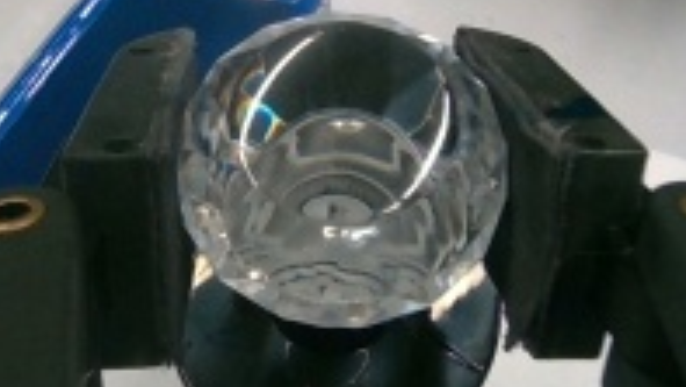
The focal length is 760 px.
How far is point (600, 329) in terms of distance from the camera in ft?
0.301

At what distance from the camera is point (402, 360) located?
114 mm

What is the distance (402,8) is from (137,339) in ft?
0.753

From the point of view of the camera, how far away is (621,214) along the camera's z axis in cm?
8.5

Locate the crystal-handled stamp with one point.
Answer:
[339, 172]

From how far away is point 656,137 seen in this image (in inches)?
10.26

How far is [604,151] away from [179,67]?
0.054m

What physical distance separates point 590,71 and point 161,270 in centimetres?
22.7

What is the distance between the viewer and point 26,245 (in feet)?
0.231

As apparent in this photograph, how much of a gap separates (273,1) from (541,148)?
0.203m

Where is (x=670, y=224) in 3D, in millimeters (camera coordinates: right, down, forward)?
(32, 3, 77)

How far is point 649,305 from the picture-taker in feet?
0.261

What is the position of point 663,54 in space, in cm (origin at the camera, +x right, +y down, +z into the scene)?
(11.6, -5.1, 28.1)

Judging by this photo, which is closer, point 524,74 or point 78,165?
point 78,165

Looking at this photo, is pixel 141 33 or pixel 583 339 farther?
pixel 141 33

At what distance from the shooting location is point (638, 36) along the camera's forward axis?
11.20 inches

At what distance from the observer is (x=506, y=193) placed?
0.317ft
